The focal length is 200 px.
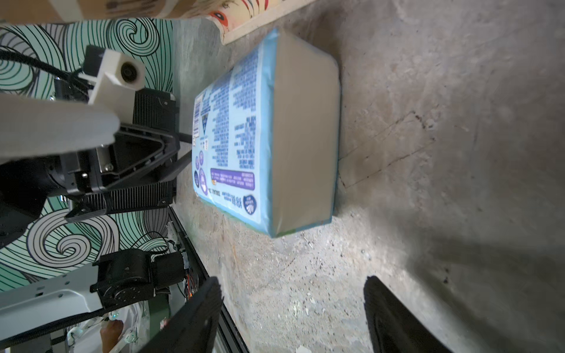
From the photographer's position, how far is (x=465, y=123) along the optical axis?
84 mm

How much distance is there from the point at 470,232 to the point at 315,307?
0.380 feet

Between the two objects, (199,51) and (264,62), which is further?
(199,51)

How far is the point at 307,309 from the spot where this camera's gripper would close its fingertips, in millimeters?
85

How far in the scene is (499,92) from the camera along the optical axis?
7.6 cm

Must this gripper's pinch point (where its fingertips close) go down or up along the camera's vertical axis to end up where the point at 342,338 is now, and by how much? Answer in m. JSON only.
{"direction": "down", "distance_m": 0.053}

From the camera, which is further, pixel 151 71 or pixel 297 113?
pixel 151 71

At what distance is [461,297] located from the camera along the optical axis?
8.6 centimetres

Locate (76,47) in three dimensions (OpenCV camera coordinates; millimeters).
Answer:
(-524, -293, 490)

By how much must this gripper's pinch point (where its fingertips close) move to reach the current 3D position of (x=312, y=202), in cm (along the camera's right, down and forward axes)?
(1.4, -3.5, 2.2)

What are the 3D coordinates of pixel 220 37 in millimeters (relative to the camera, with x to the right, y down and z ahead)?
(-94, -180, 278)

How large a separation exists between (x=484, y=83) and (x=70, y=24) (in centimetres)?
78.5

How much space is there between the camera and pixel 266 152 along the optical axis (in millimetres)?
99

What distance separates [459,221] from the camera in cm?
8.6

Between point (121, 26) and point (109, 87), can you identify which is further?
point (121, 26)

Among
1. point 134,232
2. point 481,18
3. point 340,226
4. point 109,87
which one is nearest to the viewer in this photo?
point 481,18

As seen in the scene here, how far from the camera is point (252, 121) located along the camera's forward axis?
105 millimetres

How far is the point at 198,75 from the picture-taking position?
0.372 metres

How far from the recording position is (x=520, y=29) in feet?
0.236

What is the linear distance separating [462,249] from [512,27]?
0.082 meters

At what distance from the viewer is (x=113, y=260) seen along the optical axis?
1.214 ft

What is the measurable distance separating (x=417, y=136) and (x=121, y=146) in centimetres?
25.1

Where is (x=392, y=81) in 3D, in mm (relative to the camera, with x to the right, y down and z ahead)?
(56, -46, 106)

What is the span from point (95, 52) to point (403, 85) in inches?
11.88

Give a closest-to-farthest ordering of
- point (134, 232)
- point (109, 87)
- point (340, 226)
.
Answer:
point (340, 226) < point (109, 87) < point (134, 232)

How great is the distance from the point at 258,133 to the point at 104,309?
0.459 m

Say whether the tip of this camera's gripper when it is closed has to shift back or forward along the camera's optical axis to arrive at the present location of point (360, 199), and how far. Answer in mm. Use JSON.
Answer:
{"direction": "forward", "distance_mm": 28}
